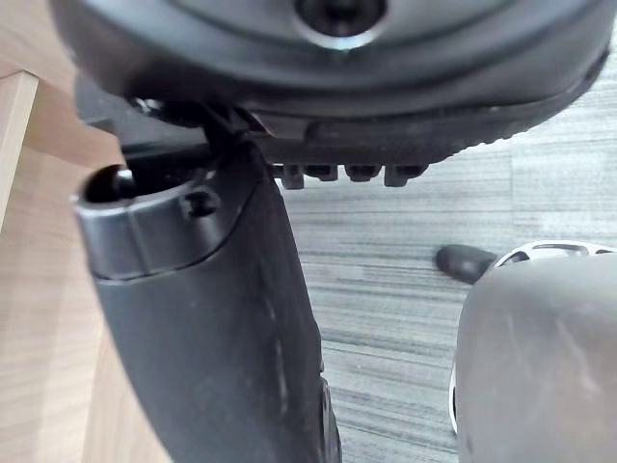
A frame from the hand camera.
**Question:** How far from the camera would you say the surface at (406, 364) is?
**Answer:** I'd estimate 52.5 centimetres.

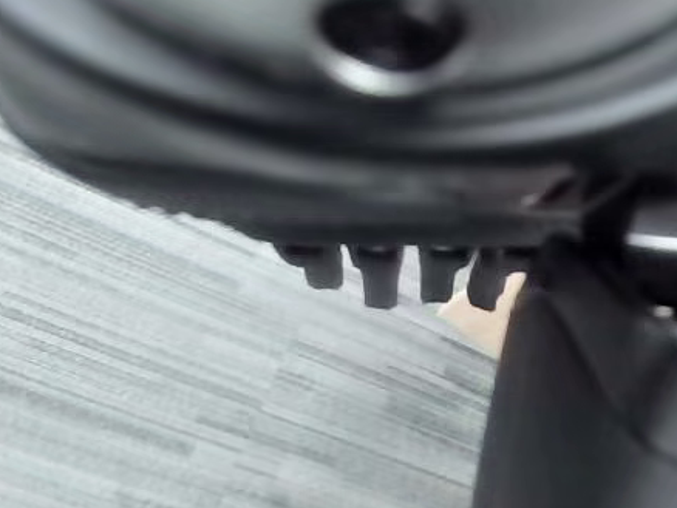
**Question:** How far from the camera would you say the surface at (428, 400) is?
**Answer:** I'd estimate 57.9 centimetres.

